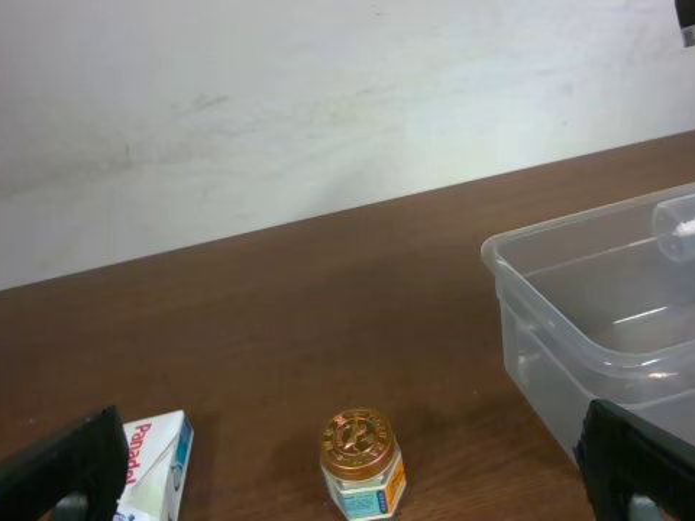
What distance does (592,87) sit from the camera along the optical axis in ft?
2.025

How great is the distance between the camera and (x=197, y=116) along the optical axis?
0.558m

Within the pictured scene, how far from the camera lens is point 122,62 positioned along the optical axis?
52.1 cm

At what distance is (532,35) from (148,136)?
484mm

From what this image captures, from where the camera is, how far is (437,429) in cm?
30.0

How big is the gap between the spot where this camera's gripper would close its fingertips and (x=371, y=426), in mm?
160

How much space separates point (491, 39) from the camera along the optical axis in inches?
22.45

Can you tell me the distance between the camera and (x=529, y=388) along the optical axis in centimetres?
29.6

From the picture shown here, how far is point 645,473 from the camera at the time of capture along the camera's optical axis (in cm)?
7.3

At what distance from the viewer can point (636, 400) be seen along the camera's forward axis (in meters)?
0.201

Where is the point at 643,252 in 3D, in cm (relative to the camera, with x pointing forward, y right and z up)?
(32.0, 20.6, 0.6)

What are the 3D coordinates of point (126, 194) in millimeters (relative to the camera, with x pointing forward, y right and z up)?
(585, -272, 81)

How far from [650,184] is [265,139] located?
1.523 feet

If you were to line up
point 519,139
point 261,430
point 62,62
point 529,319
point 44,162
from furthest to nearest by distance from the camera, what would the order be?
1. point 519,139
2. point 44,162
3. point 62,62
4. point 261,430
5. point 529,319

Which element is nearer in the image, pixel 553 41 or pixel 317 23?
pixel 317 23

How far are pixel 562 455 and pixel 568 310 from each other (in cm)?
10.5

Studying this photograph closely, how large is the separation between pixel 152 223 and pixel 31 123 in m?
0.168

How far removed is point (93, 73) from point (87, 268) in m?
0.245

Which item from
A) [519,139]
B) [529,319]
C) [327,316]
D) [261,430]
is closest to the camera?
[529,319]

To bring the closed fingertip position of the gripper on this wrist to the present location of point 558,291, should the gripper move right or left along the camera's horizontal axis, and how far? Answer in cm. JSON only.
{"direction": "right", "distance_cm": 14.4}

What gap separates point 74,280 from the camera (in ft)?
1.963

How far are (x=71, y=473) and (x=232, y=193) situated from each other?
54.9cm

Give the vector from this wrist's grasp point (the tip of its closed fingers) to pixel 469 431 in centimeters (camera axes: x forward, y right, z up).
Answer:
(19.8, 7.6, -7.4)

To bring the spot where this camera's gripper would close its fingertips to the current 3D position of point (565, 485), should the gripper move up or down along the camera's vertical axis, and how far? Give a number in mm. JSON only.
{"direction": "down", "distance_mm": 89}

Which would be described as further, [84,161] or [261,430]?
[84,161]

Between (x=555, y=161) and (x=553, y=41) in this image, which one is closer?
(x=553, y=41)

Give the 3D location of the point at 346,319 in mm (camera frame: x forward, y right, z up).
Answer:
(420, 0, -52)
